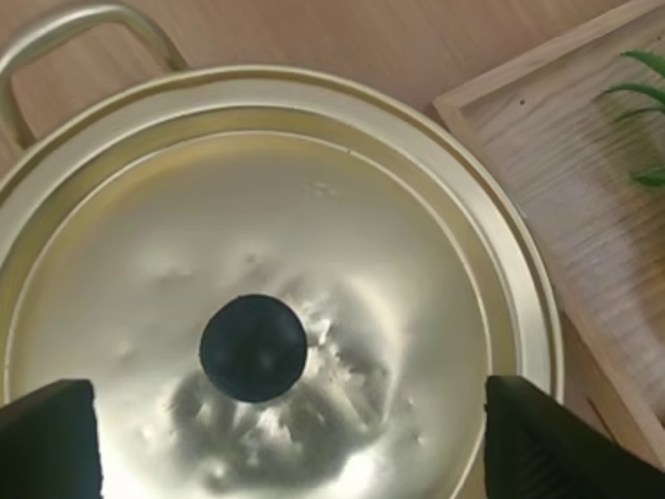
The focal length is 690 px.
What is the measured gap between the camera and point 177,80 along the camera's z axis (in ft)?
0.67

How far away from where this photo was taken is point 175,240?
0.651ft

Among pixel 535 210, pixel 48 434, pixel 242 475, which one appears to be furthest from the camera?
pixel 535 210

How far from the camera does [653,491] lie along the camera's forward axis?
0.238ft

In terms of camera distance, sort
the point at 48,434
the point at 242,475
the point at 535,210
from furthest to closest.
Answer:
the point at 535,210, the point at 242,475, the point at 48,434

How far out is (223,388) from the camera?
18.1cm

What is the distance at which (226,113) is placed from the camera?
20.7 cm

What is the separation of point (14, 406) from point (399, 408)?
0.11m

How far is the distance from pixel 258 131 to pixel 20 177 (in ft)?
0.22

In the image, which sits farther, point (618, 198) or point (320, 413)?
point (618, 198)

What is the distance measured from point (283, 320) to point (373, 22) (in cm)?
17.0

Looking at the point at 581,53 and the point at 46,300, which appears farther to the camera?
the point at 581,53

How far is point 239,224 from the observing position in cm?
20.0

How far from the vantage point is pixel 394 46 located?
0.977 feet

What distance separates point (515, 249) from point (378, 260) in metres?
0.04

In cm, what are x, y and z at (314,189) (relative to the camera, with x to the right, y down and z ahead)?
(-0.5, -1.8, 20.6)

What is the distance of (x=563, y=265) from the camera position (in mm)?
272

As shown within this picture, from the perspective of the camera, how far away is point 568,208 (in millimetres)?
278

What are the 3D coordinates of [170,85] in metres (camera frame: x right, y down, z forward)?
(-0.048, -0.049, 0.204)

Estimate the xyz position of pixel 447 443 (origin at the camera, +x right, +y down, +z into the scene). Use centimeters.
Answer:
(3.2, 5.4, 19.0)

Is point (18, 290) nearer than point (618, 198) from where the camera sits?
Yes

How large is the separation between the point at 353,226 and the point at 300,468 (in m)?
0.07

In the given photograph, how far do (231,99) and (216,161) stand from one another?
0.02m
